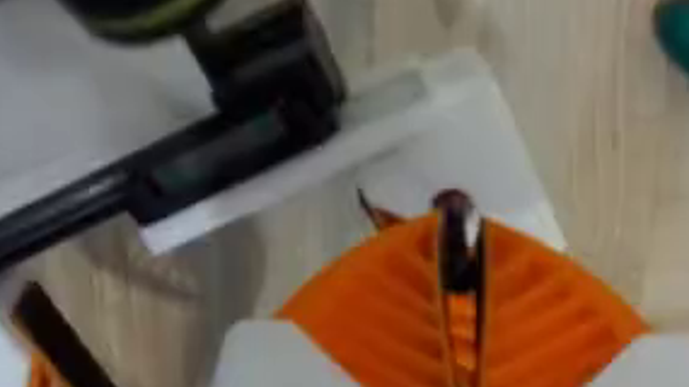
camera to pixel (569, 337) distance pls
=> 16.1 cm
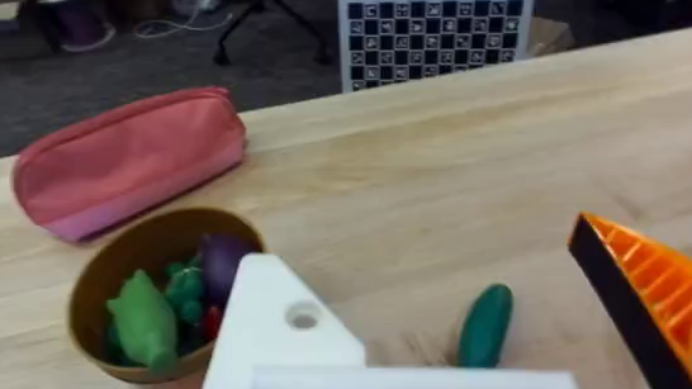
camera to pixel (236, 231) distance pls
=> 37.9 cm
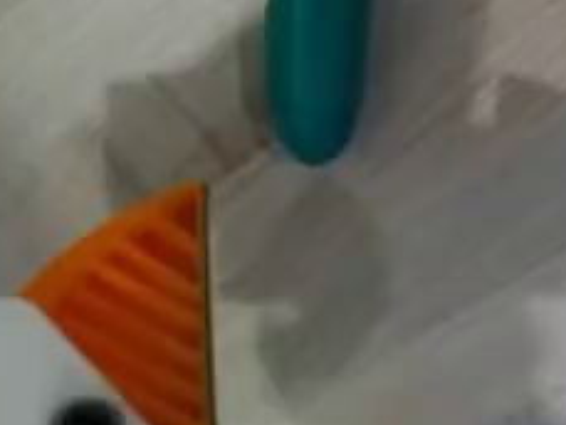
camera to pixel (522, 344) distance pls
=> 33.7 cm
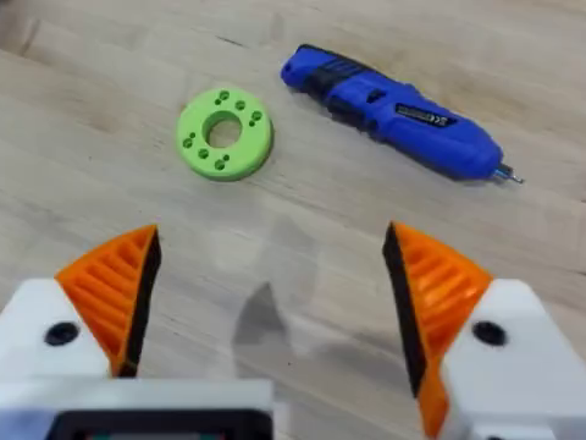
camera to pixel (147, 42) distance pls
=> 45.9 cm
